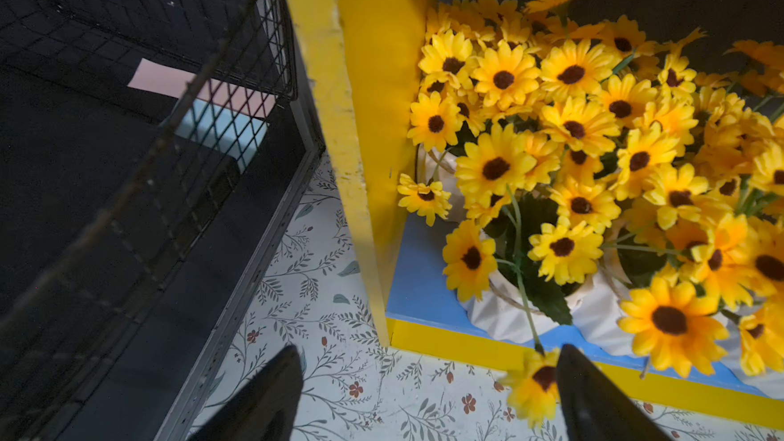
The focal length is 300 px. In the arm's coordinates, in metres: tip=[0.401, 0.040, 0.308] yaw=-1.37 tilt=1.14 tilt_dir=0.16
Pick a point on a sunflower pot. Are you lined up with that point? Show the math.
Sunflower pot: at (497, 315)
Spot straight below the gripper: (406, 419)
Error right in the image: about 0.061 m
Error up in the image: about 0.049 m
Image right, in the arm's axes = (cos(yaw), sin(yaw)) = (cos(-1.37), sin(-1.37)) = (0.199, -0.980)
Image up, in the arm's axes = (-sin(yaw), cos(yaw)) = (0.980, 0.199)
Move = error right * image right + error up * image up = 0.061 * (0.199, -0.980) + 0.049 * (0.980, 0.199) = (0.060, -0.050) m
Target = tip + move = (0.401, 0.040) + (0.060, -0.050) = (0.461, -0.010) m
Distance to move = sqrt(0.060^2 + (-0.050)^2) = 0.078 m
Lined up (within 0.02 m)? 0.078 >= 0.02, so no
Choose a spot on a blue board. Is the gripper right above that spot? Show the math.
Blue board: at (423, 302)
Spot straight below the gripper: (406, 419)
Error right in the image: about 0.009 m
Error up in the image: about 0.068 m
Image right, in the arm's axes = (cos(yaw), sin(yaw)) = (cos(-1.37), sin(-1.37)) = (0.199, -0.980)
Image up, in the arm's axes = (-sin(yaw), cos(yaw)) = (0.980, 0.199)
Move = error right * image right + error up * image up = 0.009 * (0.199, -0.980) + 0.068 * (0.980, 0.199) = (0.068, 0.005) m
Target = tip + move = (0.401, 0.040) + (0.068, 0.005) = (0.469, 0.045) m
Distance to move = sqrt(0.068^2 + 0.005^2) = 0.068 m
Lined up (within 0.02 m)? 0.068 >= 0.02, so no
